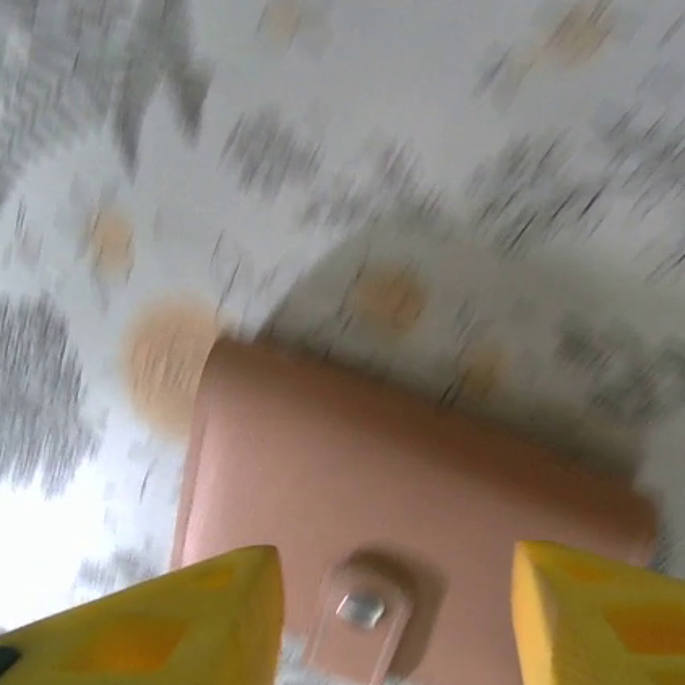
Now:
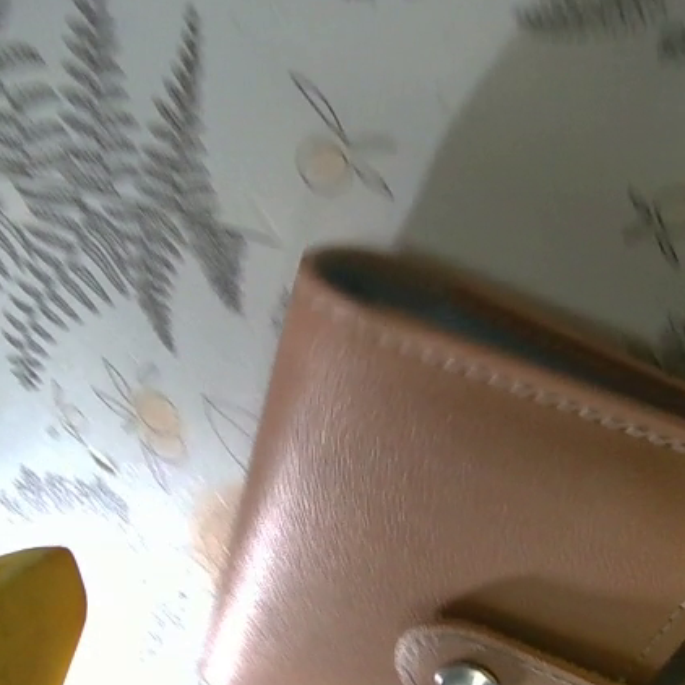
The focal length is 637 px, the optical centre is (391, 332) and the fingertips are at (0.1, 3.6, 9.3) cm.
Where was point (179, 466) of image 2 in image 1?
[121, 285]
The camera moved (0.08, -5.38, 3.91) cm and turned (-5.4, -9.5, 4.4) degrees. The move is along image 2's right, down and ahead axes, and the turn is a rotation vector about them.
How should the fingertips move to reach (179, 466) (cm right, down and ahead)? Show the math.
Same point in image 1: (121, 285)
Lens distortion: small
With the camera's turn undone = (121, 285) rotated by (5.4, 9.5, -4.4) degrees = (232, 244)
Disparity in y = 244 - 466 = -222 px
Pixels from centre = 244 - 332 = -88 px
Depth = (focal length * move down - pixels from centre * move ahead) / disparity = (637 * (-5.38) - (-88) * 3.91) / (-222) = (-3427.06 - (-344.08)) / (-222) = -3082.98 / (-222) = 13.9 cm
Right of the camera = (x - centre x) * depth / focal length = (179 - 391) * 13.9 / 637 = -4.6 cm
Down from the camera = (y - centre y) * depth / focal length = (466 - 332) * 13.9 / 637 = 2.9 cm
From the fingertips = (right, down, depth) - fingertips = (-4.6, 2.9, 13.9) - (0.1, 3.6, 9.3) = (-4.7, -0.7, 4.6) cm
Between the fingers? no
